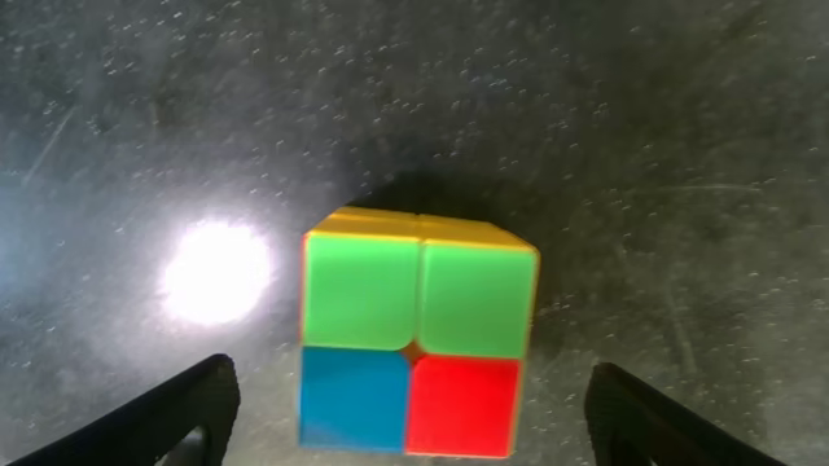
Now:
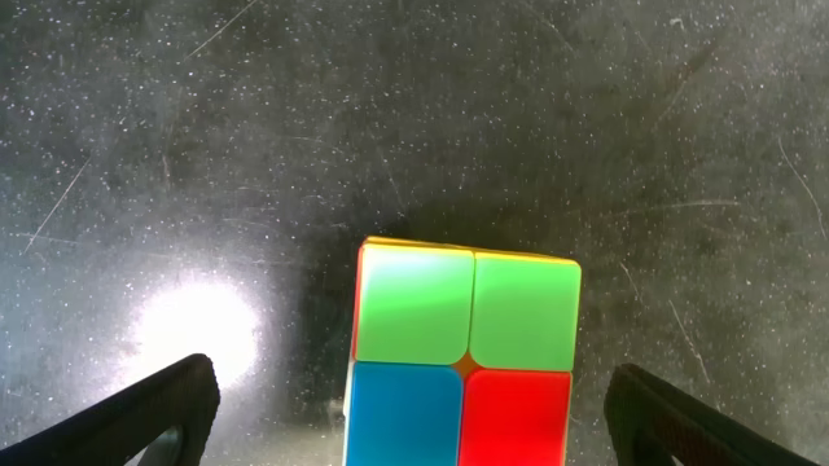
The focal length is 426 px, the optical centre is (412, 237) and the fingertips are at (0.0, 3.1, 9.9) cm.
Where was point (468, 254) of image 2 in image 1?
[416, 242]
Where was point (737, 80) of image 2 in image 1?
[781, 51]
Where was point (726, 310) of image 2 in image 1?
[723, 300]
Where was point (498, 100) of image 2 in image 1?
[503, 60]
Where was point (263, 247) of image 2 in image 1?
[249, 202]
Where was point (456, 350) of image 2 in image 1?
[402, 336]
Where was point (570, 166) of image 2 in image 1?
[576, 137]
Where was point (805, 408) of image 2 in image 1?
[791, 403]
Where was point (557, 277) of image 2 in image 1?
[512, 266]
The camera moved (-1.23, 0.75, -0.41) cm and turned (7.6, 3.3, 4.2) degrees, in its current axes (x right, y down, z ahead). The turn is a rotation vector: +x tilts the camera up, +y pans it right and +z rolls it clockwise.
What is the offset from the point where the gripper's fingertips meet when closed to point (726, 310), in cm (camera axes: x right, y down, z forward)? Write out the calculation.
Same point in image 1: (723, 300)
Lens distortion: small
Corrected for the turn = (723, 300) rotated by (-7.6, -3.3, -4.2) degrees = (700, 333)
Disparity in x = 700 - 726 = -26 px
Pixels from centre = 700 - 412 = 288 px
Depth = (focal length * move right - pixels from centre * move ahead) / disparity = (426 * (-1.23) - 288 * (-0.41)) / (-26) = (-523.98 - (-118.08)) / (-26) = -405.9 / (-26) = 15.6 cm
Right of the camera = (x - centre x) * depth / focal length = (726 - 412) * 15.6 / 426 = 11.5 cm
Down from the camera = (y - centre y) * depth / focal length = (310 - 237) * 15.6 / 426 = 2.7 cm
From the fingertips = (right, down, depth) - fingertips = (11.5, 2.7, 15.6) - (0.0, 3.1, 9.9) = (11.5, -0.4, 5.7) cm
Is that point where the fingertips would close? no
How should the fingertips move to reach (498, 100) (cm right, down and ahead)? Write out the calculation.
Same point in image 1: (503, 60)
Lens distortion: small
Corrected for the turn = (503, 60) rotated by (-7.6, -3.3, -4.2) degrees = (464, 120)
Disparity in x = 464 - 498 = -34 px
Pixels from centre = 464 - 412 = 52 px
Depth = (focal length * move right - pixels from centre * move ahead) / disparity = (426 * (-1.23) - 52 * (-0.41)) / (-34) = (-523.98 - (-21.32)) / (-34) = -502.66 / (-34) = 14.8 cm
Right of the camera = (x - centre x) * depth / focal length = (498 - 412) * 14.8 / 426 = 3.0 cm
Down from the camera = (y - centre y) * depth / focal length = (100 - 237) * 14.8 / 426 = -4.8 cm
From the fingertips = (right, down, depth) - fingertips = (3.0, -4.8, 14.8) - (0.0, 3.1, 9.9) = (3.0, -7.9, 4.9) cm
Is that point where the fingertips would close? no
